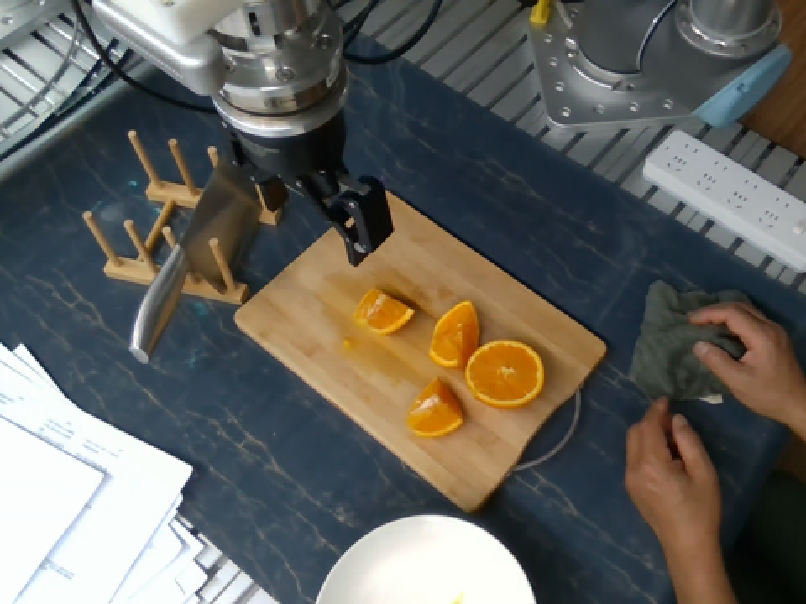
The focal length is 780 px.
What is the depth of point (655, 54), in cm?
90.7
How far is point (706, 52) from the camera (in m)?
0.84
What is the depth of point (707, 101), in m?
0.88
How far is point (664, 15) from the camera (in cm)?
89.2
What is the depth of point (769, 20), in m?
0.80
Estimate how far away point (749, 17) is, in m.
0.79
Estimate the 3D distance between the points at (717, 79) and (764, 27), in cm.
7.3
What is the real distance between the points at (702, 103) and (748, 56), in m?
0.08
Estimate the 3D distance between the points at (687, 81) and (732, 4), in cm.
11.8
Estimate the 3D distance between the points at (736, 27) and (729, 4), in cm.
3.1
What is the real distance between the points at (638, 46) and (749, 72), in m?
0.14
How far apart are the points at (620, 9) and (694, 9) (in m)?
0.11
